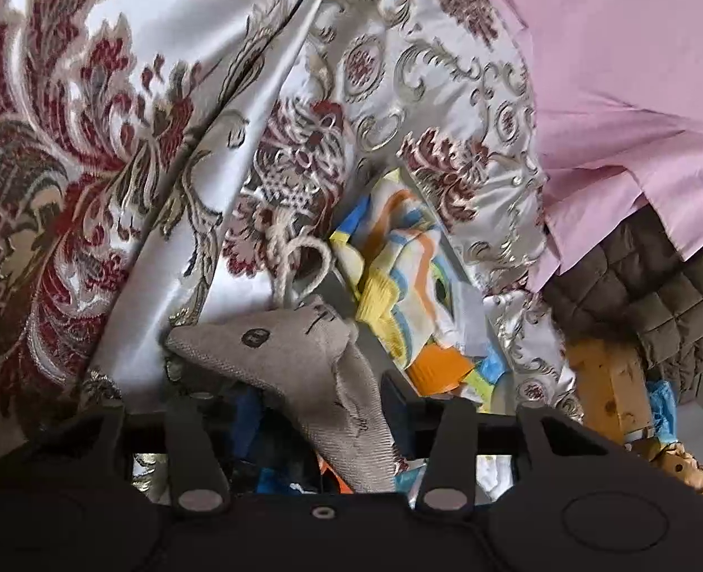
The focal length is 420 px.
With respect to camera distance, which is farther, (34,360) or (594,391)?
(594,391)

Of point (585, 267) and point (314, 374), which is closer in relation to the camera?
point (314, 374)

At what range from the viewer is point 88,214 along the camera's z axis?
0.408 feet

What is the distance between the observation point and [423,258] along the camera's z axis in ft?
1.018

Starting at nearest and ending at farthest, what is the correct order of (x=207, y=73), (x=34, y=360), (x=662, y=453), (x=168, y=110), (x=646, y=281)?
(x=34, y=360)
(x=168, y=110)
(x=207, y=73)
(x=662, y=453)
(x=646, y=281)

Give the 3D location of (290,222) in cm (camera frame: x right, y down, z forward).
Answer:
(-4.0, -4.2, 27.3)

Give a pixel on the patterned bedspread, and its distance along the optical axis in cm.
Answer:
(38, 117), 8.1 cm

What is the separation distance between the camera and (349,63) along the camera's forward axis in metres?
0.378

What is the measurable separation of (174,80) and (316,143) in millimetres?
205

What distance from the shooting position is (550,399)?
621 millimetres

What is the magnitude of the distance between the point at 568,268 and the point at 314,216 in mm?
707

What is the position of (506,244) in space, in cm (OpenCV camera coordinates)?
(25.0, -6.6, 63.8)

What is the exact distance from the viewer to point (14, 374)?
10.3cm

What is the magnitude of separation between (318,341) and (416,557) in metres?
0.105

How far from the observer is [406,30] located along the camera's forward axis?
0.421 m

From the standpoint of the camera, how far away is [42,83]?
0.258ft

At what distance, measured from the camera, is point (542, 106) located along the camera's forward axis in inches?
34.77

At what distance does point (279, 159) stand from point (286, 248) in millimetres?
69
